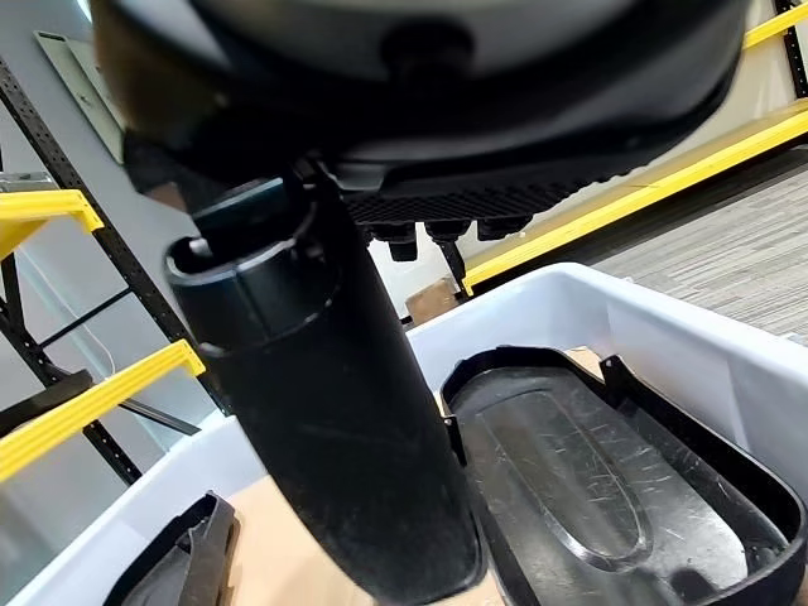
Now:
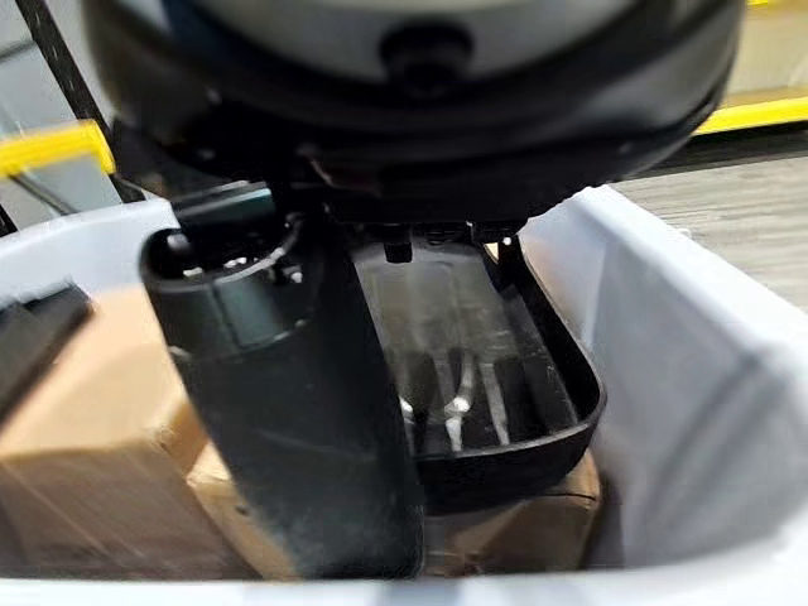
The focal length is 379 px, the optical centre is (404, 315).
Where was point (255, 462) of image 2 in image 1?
on the gripper
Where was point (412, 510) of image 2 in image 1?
on the gripper
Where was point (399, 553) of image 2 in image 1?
on the gripper
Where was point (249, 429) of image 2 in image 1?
on the gripper
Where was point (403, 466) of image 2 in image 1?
on the gripper
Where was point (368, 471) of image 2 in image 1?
on the gripper
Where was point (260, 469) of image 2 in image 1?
on the gripper
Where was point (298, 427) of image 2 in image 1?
on the gripper
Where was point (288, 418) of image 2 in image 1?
on the gripper
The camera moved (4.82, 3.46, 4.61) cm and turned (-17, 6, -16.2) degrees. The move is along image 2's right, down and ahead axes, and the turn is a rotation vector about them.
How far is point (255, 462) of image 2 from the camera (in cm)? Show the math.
Same point in image 1: it moves with the camera, so can't triangulate
Estimated depth: about 7.2 cm
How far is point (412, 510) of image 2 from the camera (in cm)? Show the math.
Same point in image 1: it moves with the camera, so can't triangulate
Estimated depth: about 9.2 cm
